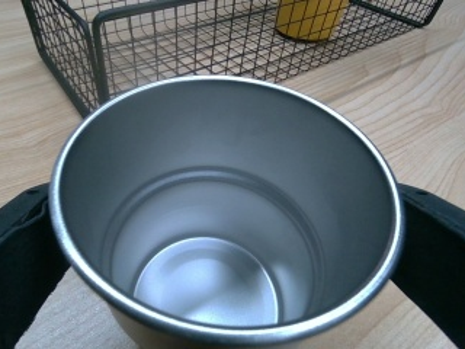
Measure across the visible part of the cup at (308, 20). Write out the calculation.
Actual size ≈ 5.6 cm
Edges: (276, 20), (339, 20)
Size in the image = 339 − 276 = 63 px
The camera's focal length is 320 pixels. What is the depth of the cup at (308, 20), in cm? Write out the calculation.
Distance from the camera = focal length × actual size / size in the image = 320 × 5.6 / 63 = 28.4 cm
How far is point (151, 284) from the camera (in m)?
0.107
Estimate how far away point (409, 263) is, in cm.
7.4
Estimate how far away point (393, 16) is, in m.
0.352
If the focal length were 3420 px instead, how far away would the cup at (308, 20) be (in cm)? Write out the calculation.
Distance from the camera = focal length × actual size / size in the image = 3420 × 5.6 / 63 = 304.0 cm
